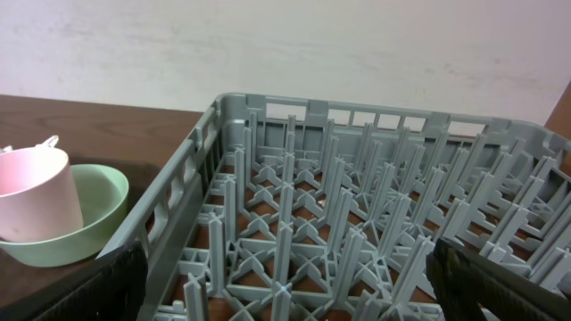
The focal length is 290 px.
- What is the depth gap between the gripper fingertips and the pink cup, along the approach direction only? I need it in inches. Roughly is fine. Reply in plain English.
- Moving straight along its axis, the tool tip reaches the level of the pink cup after 5 inches.
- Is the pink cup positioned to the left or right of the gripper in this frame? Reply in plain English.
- In this image, the pink cup sits on the gripper's left.
